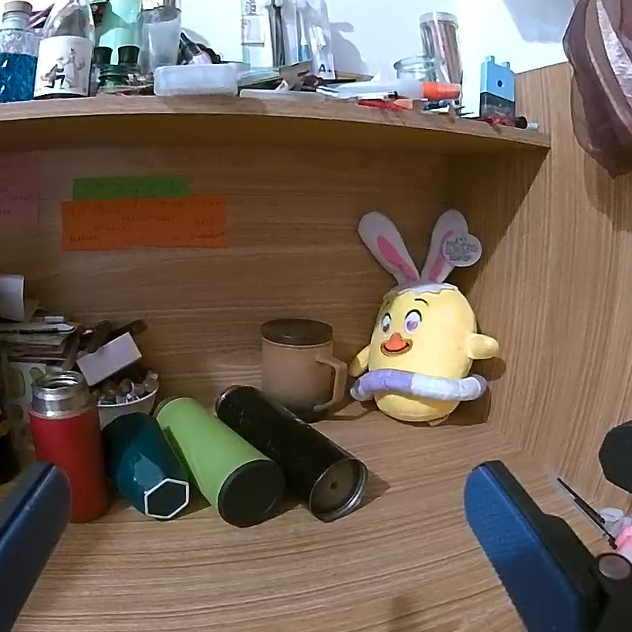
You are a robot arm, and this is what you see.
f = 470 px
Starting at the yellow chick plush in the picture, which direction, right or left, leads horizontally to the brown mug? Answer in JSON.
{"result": "left"}

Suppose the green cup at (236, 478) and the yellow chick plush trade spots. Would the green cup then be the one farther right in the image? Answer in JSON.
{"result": "yes"}

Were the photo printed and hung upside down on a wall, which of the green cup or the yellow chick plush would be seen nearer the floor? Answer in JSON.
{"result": "the yellow chick plush"}

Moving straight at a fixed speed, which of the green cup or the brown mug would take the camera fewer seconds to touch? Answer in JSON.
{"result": "the green cup"}

